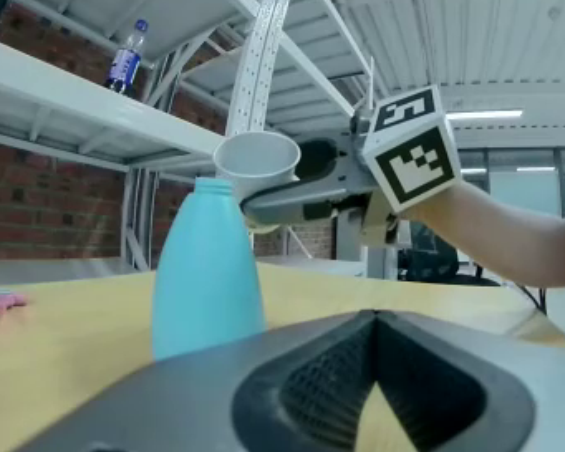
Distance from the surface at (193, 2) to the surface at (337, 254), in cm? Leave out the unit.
218.9
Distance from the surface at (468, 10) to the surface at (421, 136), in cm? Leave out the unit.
266.6
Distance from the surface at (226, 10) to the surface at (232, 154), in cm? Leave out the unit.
67.7
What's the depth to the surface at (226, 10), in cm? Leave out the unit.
61.7
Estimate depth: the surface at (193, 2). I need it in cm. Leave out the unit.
59.5
